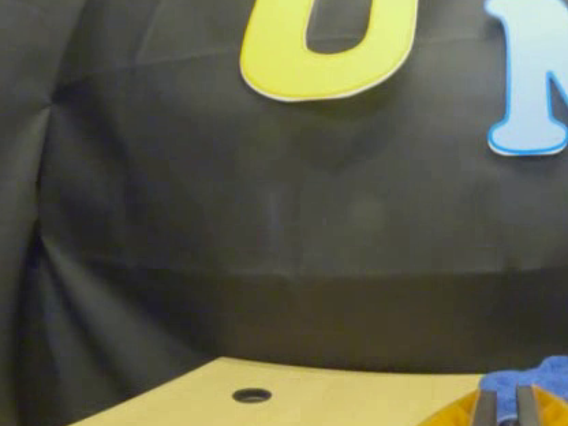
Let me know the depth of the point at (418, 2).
approx. 61.4 centimeters
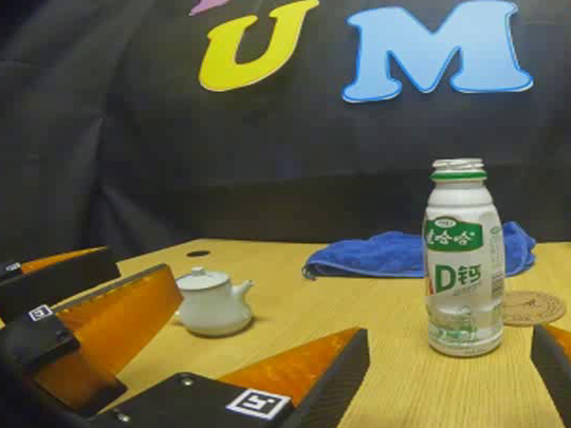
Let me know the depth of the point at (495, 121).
approx. 44.5 centimeters
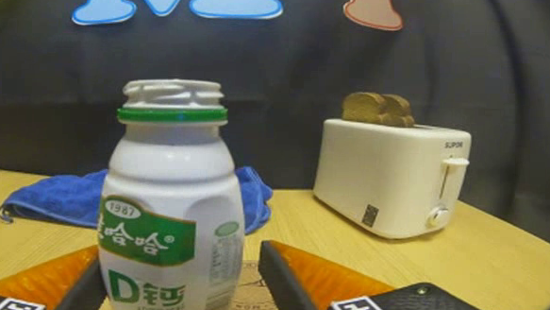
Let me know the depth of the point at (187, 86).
approx. 9.3 centimeters
